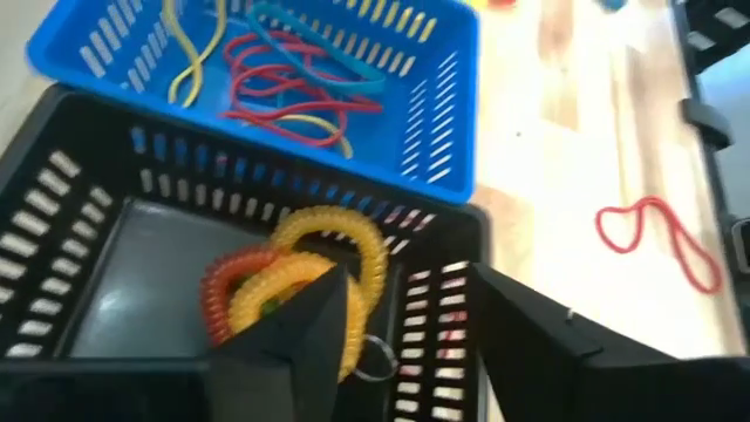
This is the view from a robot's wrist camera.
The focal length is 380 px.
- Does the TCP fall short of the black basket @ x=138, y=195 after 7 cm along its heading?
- No
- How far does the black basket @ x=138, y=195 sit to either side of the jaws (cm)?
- 10.8 cm left
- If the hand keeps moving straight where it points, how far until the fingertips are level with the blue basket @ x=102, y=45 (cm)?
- 5.6 cm
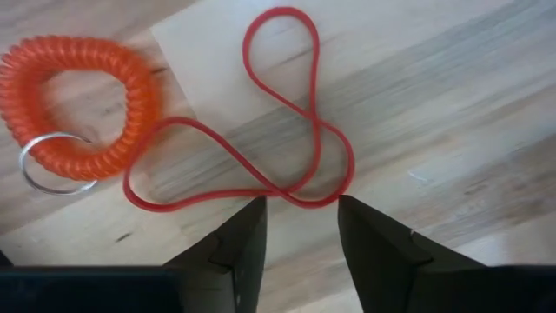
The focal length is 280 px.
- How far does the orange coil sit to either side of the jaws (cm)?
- 8.8 cm left
